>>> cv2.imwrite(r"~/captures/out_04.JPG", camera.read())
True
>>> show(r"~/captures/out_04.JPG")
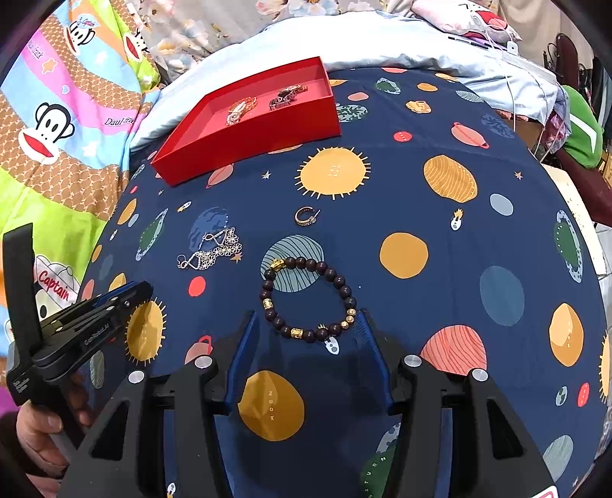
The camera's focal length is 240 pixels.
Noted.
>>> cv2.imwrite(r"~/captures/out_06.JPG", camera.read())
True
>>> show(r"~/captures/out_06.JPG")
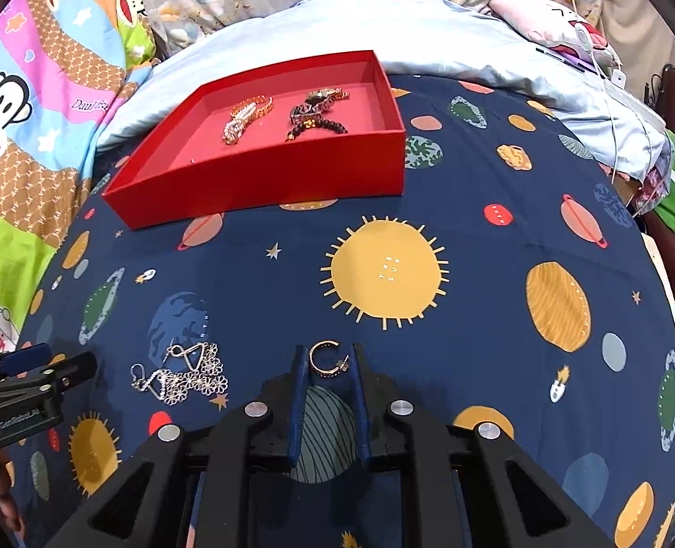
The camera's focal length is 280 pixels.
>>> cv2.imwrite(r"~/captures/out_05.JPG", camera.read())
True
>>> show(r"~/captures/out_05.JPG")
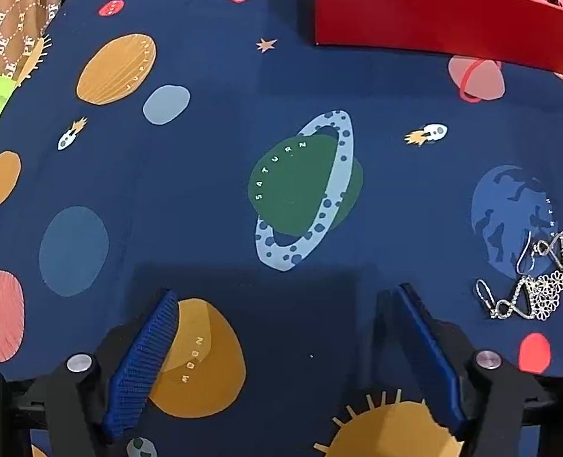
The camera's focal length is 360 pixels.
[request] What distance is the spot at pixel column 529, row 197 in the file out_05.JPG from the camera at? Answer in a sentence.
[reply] The distance from the camera to the spot at pixel column 529, row 197 in the file out_05.JPG comes out to 13.9 cm.
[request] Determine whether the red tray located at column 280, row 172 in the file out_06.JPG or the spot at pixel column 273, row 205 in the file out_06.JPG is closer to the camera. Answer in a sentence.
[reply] Of the spot at pixel column 273, row 205 in the file out_06.JPG and the red tray located at column 280, row 172 in the file out_06.JPG, the one nearer the lens is the red tray located at column 280, row 172 in the file out_06.JPG.
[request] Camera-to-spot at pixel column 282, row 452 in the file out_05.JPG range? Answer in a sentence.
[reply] Looking through the camera, the spot at pixel column 282, row 452 in the file out_05.JPG is about 11.7 cm away.
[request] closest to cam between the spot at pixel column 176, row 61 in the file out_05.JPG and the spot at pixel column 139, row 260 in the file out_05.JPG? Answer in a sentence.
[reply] The nearer to the camera, of the spot at pixel column 176, row 61 in the file out_05.JPG and the spot at pixel column 139, row 260 in the file out_05.JPG, is the spot at pixel column 139, row 260 in the file out_05.JPG.
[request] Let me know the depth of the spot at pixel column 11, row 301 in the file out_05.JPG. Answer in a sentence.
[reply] From the lens, the spot at pixel column 11, row 301 in the file out_05.JPG is about 13.7 cm away.
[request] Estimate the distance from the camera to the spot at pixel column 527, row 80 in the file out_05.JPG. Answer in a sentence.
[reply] Seen from the camera, the spot at pixel column 527, row 80 in the file out_05.JPG lies at a depth of 15.7 cm.
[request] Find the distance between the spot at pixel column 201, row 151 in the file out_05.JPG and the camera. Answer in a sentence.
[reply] In camera coordinates, the spot at pixel column 201, row 151 in the file out_05.JPG has a depth of 15.4 cm.
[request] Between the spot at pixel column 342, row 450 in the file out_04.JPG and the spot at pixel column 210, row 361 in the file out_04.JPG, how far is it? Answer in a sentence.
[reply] Taking depth into account, the spot at pixel column 210, row 361 in the file out_04.JPG and the spot at pixel column 342, row 450 in the file out_04.JPG are 9.8 cm apart.
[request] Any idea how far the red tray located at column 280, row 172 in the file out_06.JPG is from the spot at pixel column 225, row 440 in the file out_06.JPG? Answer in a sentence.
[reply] The distance from the red tray located at column 280, row 172 in the file out_06.JPG to the spot at pixel column 225, row 440 in the file out_06.JPG is 15.4 cm.
